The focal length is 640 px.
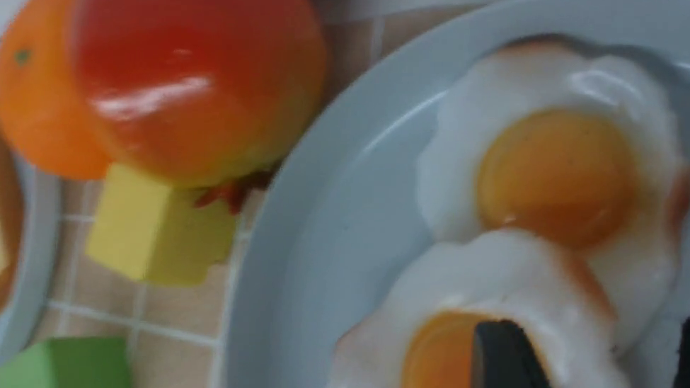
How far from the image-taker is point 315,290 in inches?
8.12

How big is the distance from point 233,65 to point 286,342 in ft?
0.295

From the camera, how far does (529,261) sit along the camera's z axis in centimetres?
15.1

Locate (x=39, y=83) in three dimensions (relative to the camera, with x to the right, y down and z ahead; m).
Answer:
(-0.105, -0.038, 0.222)

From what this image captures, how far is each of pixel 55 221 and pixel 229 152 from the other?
14.8cm

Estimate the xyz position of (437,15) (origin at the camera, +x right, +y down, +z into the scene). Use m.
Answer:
(0.030, -0.058, 0.211)

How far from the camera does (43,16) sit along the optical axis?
23.4 cm

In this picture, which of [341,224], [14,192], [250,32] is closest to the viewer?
[250,32]

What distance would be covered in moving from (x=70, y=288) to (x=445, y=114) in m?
0.195

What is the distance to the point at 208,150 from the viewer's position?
0.609 feet

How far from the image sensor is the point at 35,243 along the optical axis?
0.283 m

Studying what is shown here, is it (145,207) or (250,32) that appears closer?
(250,32)

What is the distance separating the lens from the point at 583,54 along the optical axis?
169 millimetres

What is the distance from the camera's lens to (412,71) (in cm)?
19.0

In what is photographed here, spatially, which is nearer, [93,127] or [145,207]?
[93,127]

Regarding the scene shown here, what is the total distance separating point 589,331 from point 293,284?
0.320 feet

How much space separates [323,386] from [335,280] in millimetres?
34

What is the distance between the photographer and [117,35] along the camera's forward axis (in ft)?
0.569

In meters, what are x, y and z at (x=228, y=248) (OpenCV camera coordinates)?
(-0.044, 0.020, 0.241)

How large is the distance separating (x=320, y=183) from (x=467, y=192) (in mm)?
50

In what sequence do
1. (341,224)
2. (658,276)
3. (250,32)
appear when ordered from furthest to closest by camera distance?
1. (341,224)
2. (250,32)
3. (658,276)

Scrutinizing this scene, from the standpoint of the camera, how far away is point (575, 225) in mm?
157

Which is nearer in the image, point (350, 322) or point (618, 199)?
point (618, 199)
